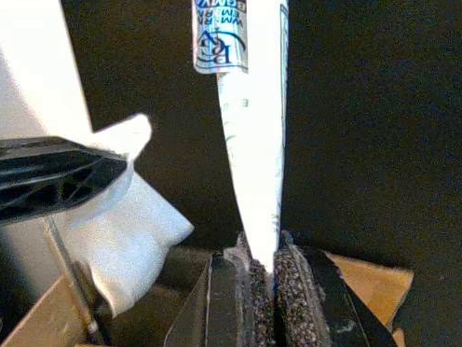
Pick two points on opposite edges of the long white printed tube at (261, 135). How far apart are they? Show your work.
Actual size ≈ 1.4 cm
Edge pixels: (224, 134), (283, 136)
Size in pixels = √((283 - 224)² + (136 - 134)²) = 59 px
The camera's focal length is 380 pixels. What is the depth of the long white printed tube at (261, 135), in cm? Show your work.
Distance from the camera = focal length × actual size / size in pixels = 380 × 1.4 / 59 = 9.0 cm
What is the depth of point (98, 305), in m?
0.636
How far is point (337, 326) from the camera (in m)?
0.066
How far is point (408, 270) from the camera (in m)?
0.420
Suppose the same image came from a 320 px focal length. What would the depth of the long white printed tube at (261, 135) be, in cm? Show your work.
Distance from the camera = focal length × actual size / size in pixels = 320 × 1.4 / 59 = 7.6 cm
